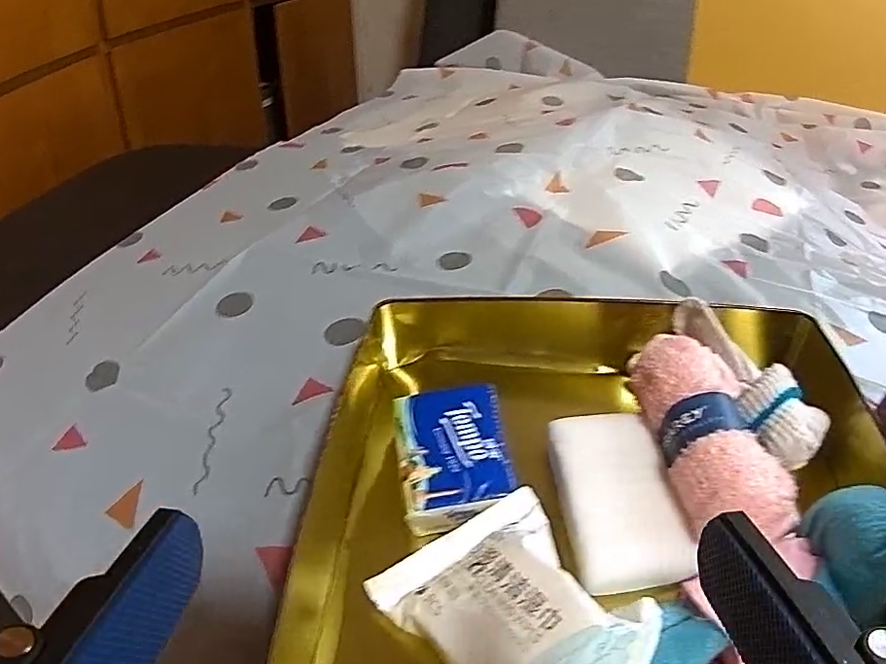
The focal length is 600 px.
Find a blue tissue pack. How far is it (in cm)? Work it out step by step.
Pixel: (454, 461)
Endpoints: (405, 469), (505, 445)
Apparent size = √((505 − 405)² + (469 − 445)²) = 103 px
Real size ≈ 5.0 cm
Depth = focal length × real size ÷ apparent size = 600 × 5.0 ÷ 103 = 29.1 cm
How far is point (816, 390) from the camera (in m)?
0.31
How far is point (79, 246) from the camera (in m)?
0.57
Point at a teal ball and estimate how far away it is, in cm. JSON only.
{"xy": [863, 543], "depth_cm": 18.9}
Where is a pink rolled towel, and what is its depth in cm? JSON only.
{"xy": [717, 446], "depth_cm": 25.1}
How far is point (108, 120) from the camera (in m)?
0.87
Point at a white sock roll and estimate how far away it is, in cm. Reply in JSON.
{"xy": [785, 417], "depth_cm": 27.4}
